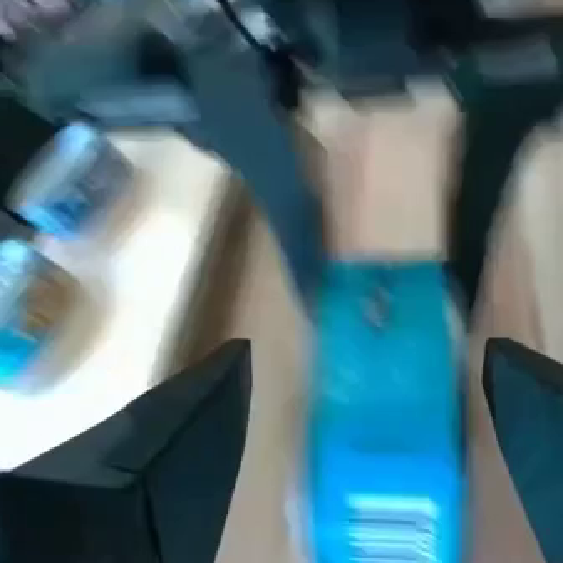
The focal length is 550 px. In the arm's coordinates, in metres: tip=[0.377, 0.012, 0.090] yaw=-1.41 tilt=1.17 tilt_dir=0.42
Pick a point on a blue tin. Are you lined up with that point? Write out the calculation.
Blue tin: at (386, 369)
Going straight down, the gripper lands at: (410, 400)
Gap right in the picture ≈ -0.005 m
Gap up in the picture ≈ 0.009 m
Picture right, in the arm's axes = (cos(yaw), sin(yaw)) = (cos(-1.41), sin(-1.41)) = (0.160, -0.987)
Picture up, in the arm's axes = (-sin(yaw), cos(yaw)) = (0.987, 0.160)
Move = gap right × picture right + gap up × picture up = -0.005 × (0.160, -0.987) + 0.009 × (0.987, 0.160) = (0.008, 0.006) m
Target = tip + move = (0.377, 0.012) + (0.008, 0.006) = (0.385, 0.018) m
Length of the move = √(0.008² + 0.006²) = 0.010 m
Lined up (within 0.02 m)? 0.010 < 0.02, so yes
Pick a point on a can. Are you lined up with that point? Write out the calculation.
Can: at (77, 173)
Going straight down, the gripper lands at: (410, 400)
Gap right in the picture ≈ -0.228 m
Gap up in the picture ≈ 0.249 m
Picture right, in the arm's axes = (cos(yaw), sin(yaw)) = (cos(-1.41), sin(-1.41)) = (0.160, -0.987)
Picture up, in the arm's axes = (-sin(yaw), cos(yaw)) = (0.987, 0.160)
Move = gap right × picture right + gap up × picture up = -0.228 × (0.160, -0.987) + 0.249 × (0.987, 0.160) = (0.209, 0.265) m
Target = tip + move = (0.377, 0.012) + (0.209, 0.265) = (0.586, 0.277) m
Length of the move = √(0.209² + 0.265²) = 0.337 m
Lined up (within 0.02 m)? 0.337 ≥ 0.02, so no
